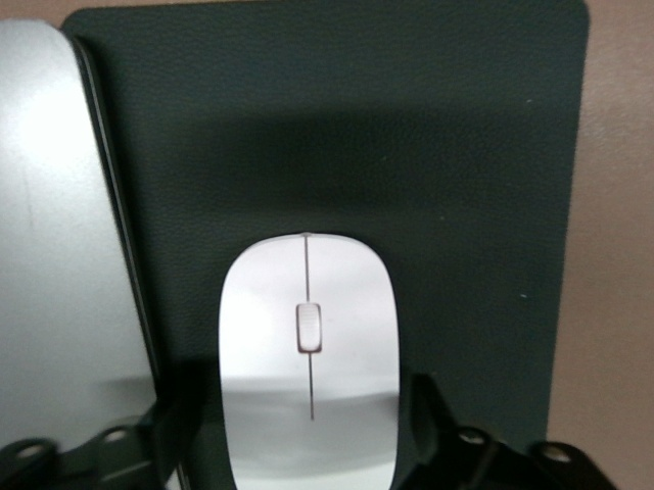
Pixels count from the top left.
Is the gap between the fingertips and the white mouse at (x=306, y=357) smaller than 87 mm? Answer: yes
